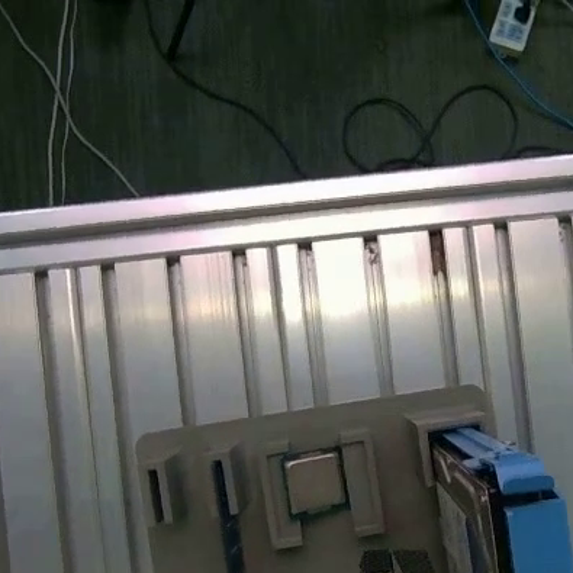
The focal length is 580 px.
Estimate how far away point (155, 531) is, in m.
0.34
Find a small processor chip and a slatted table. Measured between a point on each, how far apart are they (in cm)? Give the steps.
Small processor chip: at (315, 482), depth ≈ 32.7 cm
Slatted table: at (68, 377), depth ≈ 34.4 cm
Offset in the image plane ≈ 16.1 cm
Depth offset = 34.4 - 32.7 = 1.7 cm
Distance = √(offset in the image plane² + depth offset²) = √(16.1² + 1.7²) = 16.2 cm
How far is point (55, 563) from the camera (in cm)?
34.1
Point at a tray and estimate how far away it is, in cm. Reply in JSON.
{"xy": [330, 421], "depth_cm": 33.7}
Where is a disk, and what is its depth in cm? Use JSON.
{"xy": [477, 525], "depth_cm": 20.8}
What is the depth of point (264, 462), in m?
0.33
